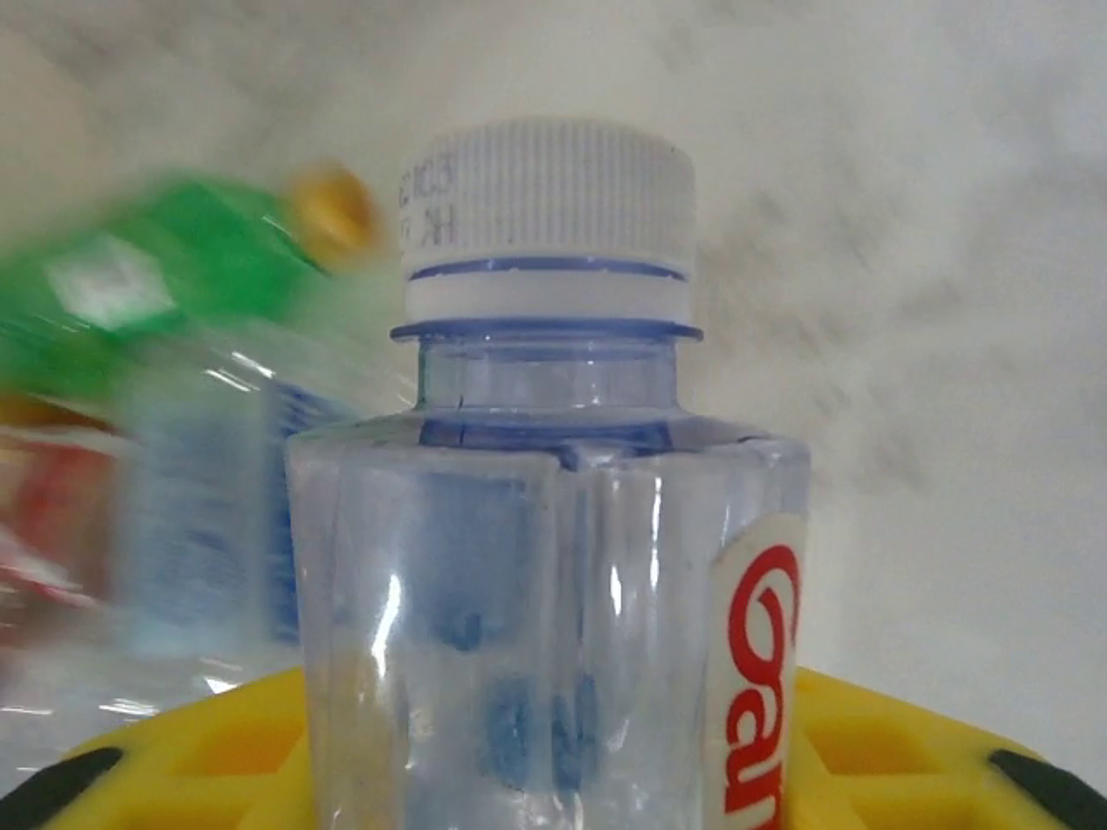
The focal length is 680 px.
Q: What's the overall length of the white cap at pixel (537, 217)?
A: ~3.2 cm.
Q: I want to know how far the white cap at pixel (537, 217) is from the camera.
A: ~6.7 cm.
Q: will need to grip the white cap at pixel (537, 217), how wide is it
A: ~1.9 cm.
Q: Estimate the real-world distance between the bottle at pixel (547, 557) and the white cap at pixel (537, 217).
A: ~3.3 cm.
